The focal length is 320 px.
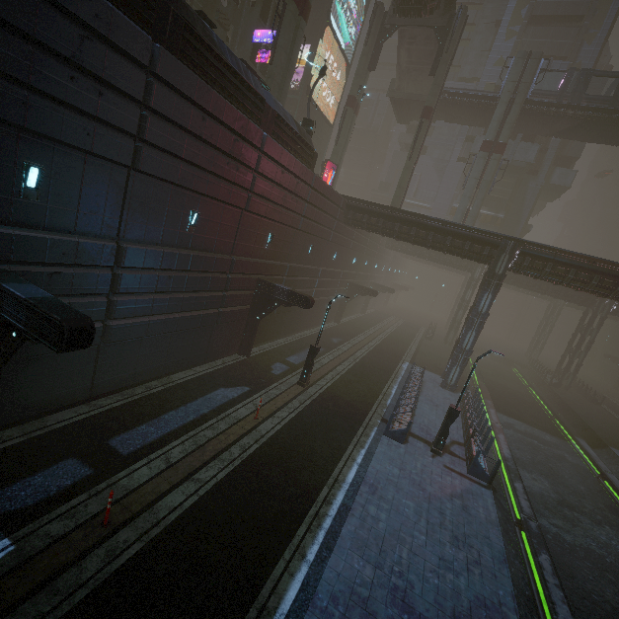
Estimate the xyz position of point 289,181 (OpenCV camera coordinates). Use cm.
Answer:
(-111, -724, 1784)

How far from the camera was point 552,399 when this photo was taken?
3462cm

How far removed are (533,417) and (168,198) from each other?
33.4 meters

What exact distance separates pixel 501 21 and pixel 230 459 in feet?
202

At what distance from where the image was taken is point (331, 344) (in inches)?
1081

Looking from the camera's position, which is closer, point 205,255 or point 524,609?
point 524,609

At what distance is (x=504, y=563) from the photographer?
10117mm

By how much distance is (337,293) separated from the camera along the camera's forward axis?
33.3 metres

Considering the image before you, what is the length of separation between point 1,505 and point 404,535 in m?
10.8

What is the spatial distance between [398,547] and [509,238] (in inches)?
803

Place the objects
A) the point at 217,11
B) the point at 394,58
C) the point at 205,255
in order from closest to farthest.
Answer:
the point at 205,255 < the point at 217,11 < the point at 394,58

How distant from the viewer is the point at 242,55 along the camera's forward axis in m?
24.6

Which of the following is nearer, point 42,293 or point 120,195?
point 42,293

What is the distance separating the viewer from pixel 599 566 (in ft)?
42.1

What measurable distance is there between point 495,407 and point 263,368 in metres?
21.9

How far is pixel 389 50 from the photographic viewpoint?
58012mm

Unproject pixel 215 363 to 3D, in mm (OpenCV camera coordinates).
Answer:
(-5153, 2985, 17380)

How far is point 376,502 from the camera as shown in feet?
36.0

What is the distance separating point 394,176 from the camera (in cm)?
5060

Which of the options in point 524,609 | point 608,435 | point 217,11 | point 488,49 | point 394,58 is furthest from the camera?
point 394,58

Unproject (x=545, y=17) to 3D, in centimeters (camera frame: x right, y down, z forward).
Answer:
(2961, -3666, 3962)

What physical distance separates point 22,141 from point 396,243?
1648 inches

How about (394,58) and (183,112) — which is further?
(394,58)
